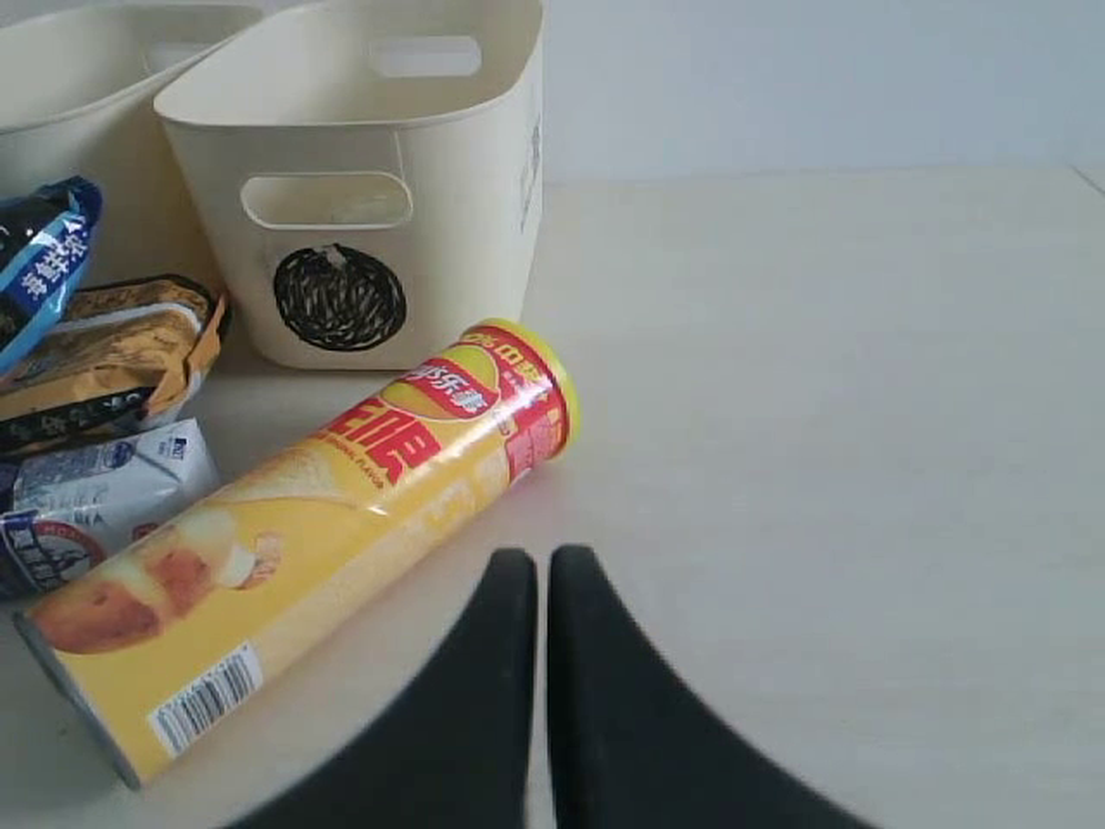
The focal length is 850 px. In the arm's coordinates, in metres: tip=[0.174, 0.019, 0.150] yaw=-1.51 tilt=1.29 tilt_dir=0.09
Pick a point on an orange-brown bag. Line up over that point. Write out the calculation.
Orange-brown bag: pixel (104, 354)
Where the gripper would land: below the picture
Offset right in the picture ≈ -0.193 m
Offset up in the picture ≈ 0.219 m
Picture right, in the arm's axes = (cos(yaw), sin(yaw)) = (cos(-1.51), sin(-1.51)) = (0.061, -0.998)
Picture up, in the arm's axes = (-sin(yaw), cos(yaw)) = (0.998, 0.061)
Move = offset right · picture right + offset up · picture up = -0.193 · (0.061, -0.998) + 0.219 · (0.998, 0.061) = (0.207, 0.206) m
New position = tip + move = (0.174, 0.019) + (0.207, 0.206) = (0.381, 0.225) m
Length of the move = √(0.207² + 0.206²) = 0.292 m
Lined up to begin with (within 0.02 m)? 0.292 ≥ 0.02, so no
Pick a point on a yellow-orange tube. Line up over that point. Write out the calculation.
Yellow-orange tube: pixel (330, 520)
Where the gripper would land: below the picture
Offset right in the picture ≈ -0.081 m
Offset up in the picture ≈ 0.129 m
Picture right, in the arm's axes = (cos(yaw), sin(yaw)) = (cos(-1.51), sin(-1.51)) = (0.061, -0.998)
Picture up, in the arm's axes = (-sin(yaw), cos(yaw)) = (0.998, 0.061)
Move = offset right · picture right + offset up · picture up = -0.081 · (0.061, -0.998) + 0.129 · (0.998, 0.061) = (0.124, 0.089) m
New position = tip + move = (0.174, 0.019) + (0.124, 0.089) = (0.298, 0.108) m
Length of the move = √(0.124² + 0.089²) = 0.153 m
Lined up to begin with (within 0.02 m)? 0.153 ≥ 0.02, so no
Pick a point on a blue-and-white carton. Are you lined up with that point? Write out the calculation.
Blue-and-white carton: pixel (95, 501)
Where the gripper would land: below the picture
Offset right in the picture ≈ -0.180 m
Offset up in the picture ≈ 0.157 m
Picture right, in the arm's axes = (cos(yaw), sin(yaw)) = (cos(-1.51), sin(-1.51)) = (0.061, -0.998)
Picture up, in the arm's axes = (-sin(yaw), cos(yaw)) = (0.998, 0.061)
Move = offset right · picture right + offset up · picture up = -0.180 · (0.061, -0.998) + 0.157 · (0.998, 0.061) = (0.146, 0.189) m
New position = tip + move = (0.174, 0.019) + (0.146, 0.189) = (0.320, 0.208) m
Length of the move = √(0.146² + 0.189²) = 0.239 m
Lined up (within 0.02 m)? 0.239 ≥ 0.02, so no
